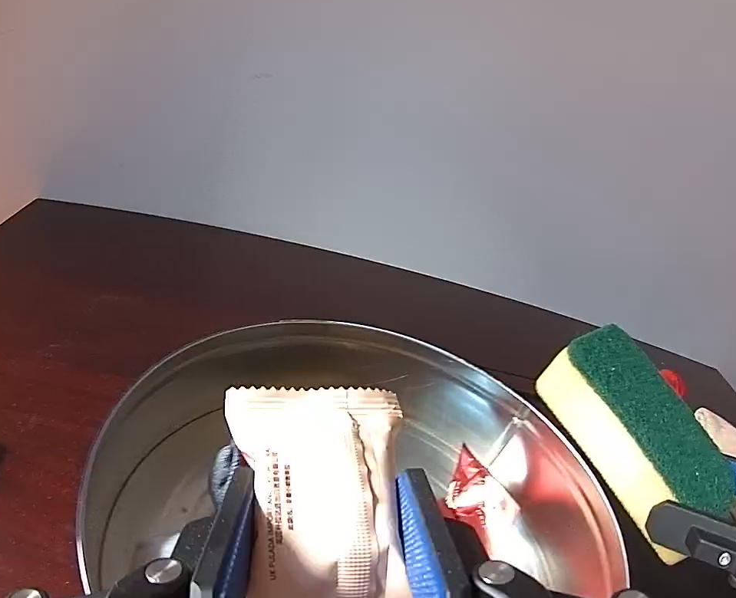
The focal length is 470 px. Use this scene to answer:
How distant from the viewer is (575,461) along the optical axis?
21.9cm

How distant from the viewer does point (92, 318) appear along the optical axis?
0.974 ft

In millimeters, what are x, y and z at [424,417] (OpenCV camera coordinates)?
(34, 69, 271)

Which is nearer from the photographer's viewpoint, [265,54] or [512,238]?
[265,54]

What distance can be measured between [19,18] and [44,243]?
259 millimetres

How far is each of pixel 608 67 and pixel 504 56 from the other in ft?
0.419

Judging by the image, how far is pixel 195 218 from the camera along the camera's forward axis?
1.546ft

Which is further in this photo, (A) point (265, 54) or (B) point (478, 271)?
(B) point (478, 271)

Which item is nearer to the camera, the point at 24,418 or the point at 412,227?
the point at 24,418

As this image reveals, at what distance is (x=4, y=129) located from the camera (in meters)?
0.380

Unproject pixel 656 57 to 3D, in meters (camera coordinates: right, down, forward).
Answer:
(0.338, -0.290, 0.422)

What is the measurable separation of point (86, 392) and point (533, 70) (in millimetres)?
483

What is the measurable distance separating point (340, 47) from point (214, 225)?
8.79 inches

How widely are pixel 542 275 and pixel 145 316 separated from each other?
0.440 m

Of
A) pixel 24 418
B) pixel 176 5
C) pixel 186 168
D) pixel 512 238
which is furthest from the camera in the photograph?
pixel 512 238

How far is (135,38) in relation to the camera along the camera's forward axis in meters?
0.367

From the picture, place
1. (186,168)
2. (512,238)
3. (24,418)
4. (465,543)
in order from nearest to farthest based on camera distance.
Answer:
(465,543) → (24,418) → (186,168) → (512,238)

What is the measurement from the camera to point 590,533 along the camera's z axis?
0.197 m

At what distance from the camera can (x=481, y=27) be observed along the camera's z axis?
0.403m

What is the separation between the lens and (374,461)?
11.4cm

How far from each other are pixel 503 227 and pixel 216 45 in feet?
1.158

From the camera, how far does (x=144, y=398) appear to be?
0.631ft

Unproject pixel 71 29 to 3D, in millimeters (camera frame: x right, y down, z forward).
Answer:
(-281, -282, 346)
